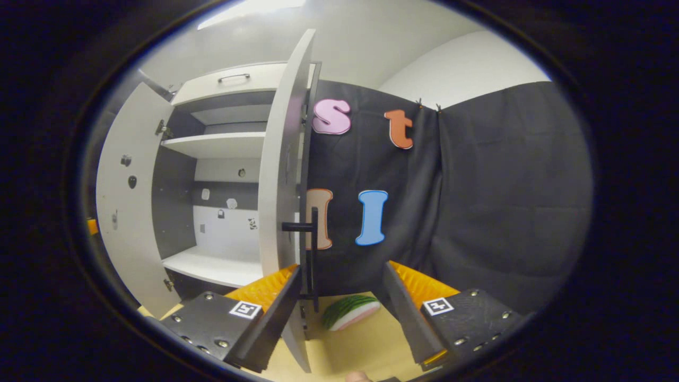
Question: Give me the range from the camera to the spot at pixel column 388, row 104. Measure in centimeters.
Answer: Roughly 82 cm

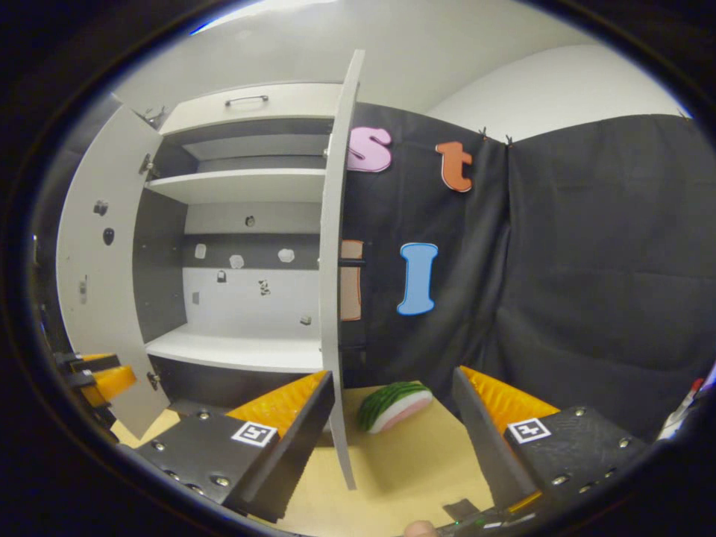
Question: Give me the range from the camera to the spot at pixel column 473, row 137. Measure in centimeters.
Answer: Roughly 87 cm

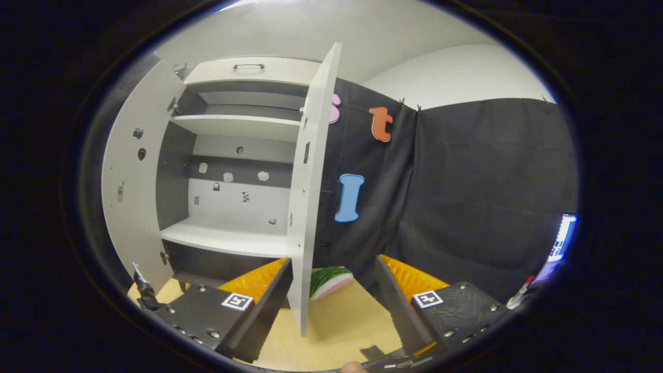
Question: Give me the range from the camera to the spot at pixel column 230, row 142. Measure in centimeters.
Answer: Roughly 57 cm

